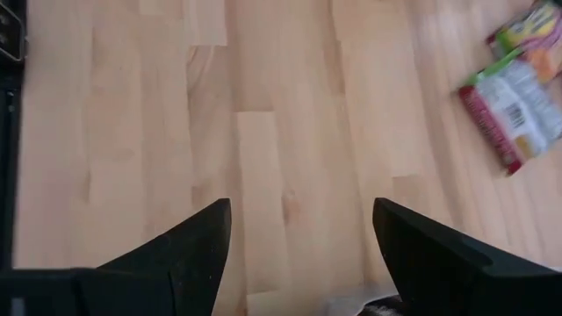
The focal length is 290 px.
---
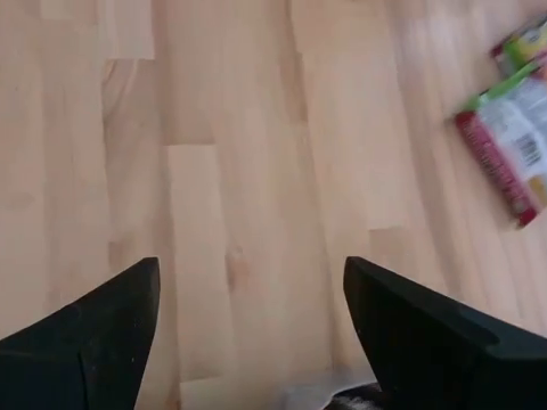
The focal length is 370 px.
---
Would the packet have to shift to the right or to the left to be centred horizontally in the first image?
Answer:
left
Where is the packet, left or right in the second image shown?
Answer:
right
